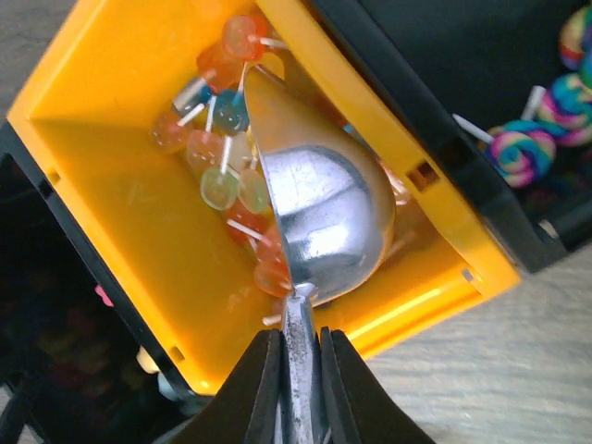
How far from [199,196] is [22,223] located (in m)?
0.102

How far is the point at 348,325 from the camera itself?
0.153 metres

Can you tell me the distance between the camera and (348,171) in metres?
0.103

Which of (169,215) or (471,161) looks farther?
(169,215)

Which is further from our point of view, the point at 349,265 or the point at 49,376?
the point at 49,376

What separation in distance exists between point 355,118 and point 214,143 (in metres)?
0.101

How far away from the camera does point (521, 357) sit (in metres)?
0.171

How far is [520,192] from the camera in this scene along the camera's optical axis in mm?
144

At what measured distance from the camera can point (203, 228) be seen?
18.3 cm

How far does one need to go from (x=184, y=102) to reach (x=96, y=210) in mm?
73

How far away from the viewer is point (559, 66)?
141mm

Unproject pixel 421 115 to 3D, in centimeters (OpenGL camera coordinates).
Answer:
(3.4, 2.8, -9.5)

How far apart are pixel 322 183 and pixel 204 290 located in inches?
3.42

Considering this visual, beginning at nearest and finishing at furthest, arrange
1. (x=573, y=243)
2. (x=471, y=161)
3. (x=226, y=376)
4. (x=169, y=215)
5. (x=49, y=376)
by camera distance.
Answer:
(x=471, y=161) < (x=573, y=243) < (x=226, y=376) < (x=169, y=215) < (x=49, y=376)

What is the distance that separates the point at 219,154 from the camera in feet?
0.605

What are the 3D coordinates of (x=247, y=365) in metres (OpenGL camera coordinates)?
(-0.009, -0.028, -0.071)

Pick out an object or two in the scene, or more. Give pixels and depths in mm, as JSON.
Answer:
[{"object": "orange bin", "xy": [102, 166], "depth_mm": 156}, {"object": "metal scoop", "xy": [324, 213], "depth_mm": 100}]

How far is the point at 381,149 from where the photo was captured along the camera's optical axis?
10.2 cm
